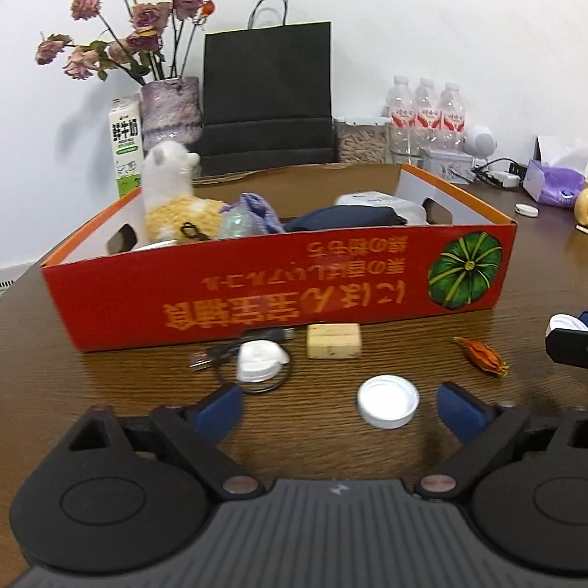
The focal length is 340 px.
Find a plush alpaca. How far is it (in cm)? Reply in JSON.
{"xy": [172, 199], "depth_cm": 29.3}
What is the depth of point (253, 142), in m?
0.59
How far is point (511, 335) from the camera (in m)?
0.22
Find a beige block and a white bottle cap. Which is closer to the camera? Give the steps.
Beige block: pixel (334, 340), depth ~ 19.9 cm
White bottle cap: pixel (389, 401), depth ~ 16.2 cm
Comparison: 16.2 < 19.9
Closer to the camera: white bottle cap
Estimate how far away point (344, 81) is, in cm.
63.2
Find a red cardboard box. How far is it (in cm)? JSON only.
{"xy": [276, 281], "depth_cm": 19.5}
